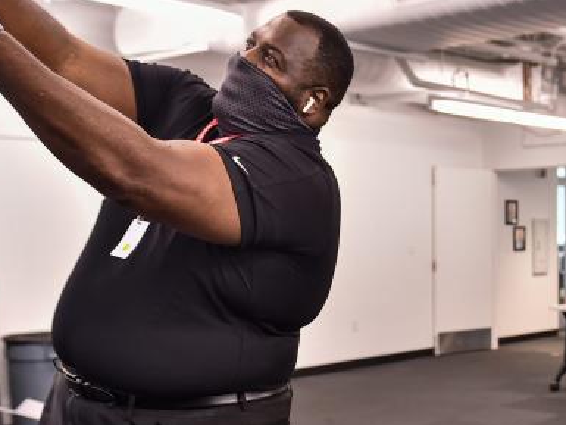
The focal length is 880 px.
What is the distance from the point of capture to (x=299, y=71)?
56.3 inches

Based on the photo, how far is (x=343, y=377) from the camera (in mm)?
7902

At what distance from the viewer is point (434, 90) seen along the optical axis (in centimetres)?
727

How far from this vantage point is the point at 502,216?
1014cm

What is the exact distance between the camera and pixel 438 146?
9349mm

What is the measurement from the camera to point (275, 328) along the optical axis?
56.3 inches

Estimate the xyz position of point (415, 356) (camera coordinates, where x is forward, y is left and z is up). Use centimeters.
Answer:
(897, -136, -149)

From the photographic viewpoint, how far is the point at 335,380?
7740 millimetres

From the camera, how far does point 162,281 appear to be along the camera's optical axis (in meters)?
1.37

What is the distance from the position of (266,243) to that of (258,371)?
0.23 m

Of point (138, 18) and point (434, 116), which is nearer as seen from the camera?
point (138, 18)

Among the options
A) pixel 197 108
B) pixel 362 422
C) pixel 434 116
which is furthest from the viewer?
pixel 434 116

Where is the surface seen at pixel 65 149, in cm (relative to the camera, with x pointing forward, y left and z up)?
(106, 24, 7)

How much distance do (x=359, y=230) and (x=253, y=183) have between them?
23.6ft

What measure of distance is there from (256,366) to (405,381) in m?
6.38

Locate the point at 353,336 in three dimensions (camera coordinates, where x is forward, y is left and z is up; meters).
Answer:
(8.40, -0.67, -1.18)

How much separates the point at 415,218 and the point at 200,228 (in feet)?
25.9

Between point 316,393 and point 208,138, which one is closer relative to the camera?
point 208,138

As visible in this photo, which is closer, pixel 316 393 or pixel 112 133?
pixel 112 133

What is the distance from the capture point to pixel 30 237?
675cm

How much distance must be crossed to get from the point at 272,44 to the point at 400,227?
24.5 feet

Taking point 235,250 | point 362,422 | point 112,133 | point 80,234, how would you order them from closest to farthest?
point 112,133, point 235,250, point 362,422, point 80,234

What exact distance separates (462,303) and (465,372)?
154 centimetres
